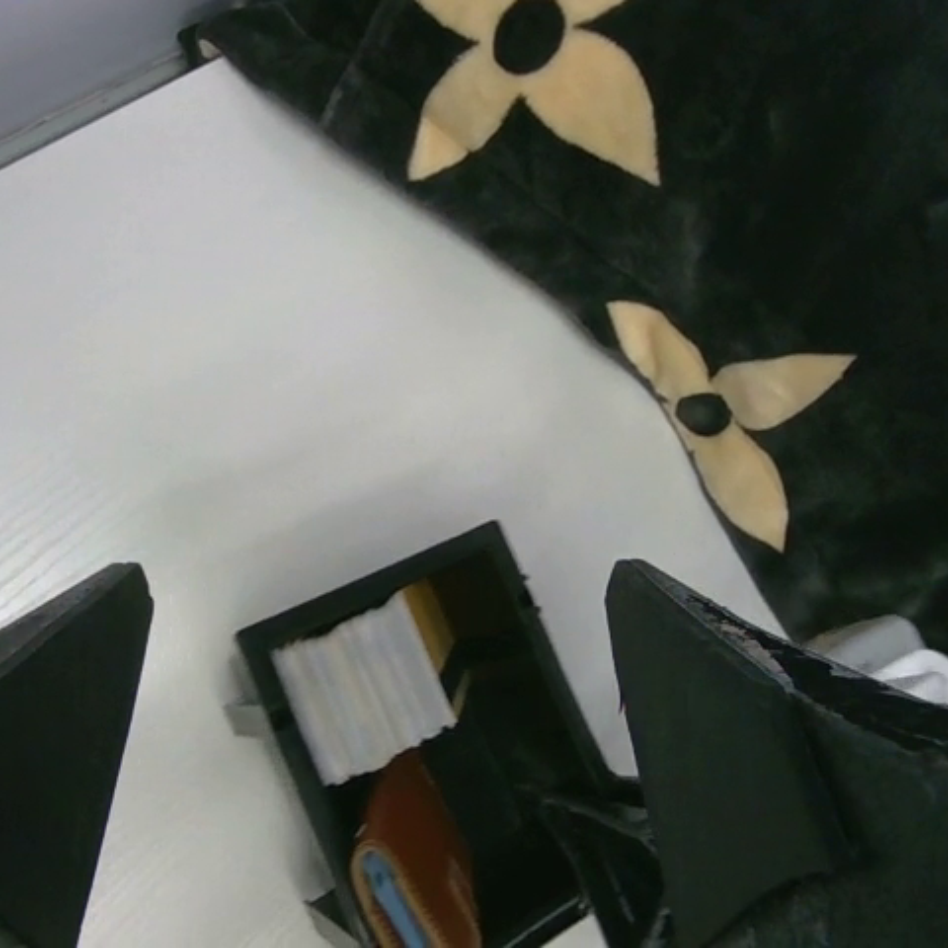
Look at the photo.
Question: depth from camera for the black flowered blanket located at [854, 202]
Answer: 360mm

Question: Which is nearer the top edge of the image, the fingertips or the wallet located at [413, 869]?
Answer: the fingertips

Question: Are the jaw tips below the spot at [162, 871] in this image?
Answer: no

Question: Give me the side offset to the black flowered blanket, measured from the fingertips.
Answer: 202mm to the right

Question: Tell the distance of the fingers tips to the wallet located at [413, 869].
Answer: 197mm

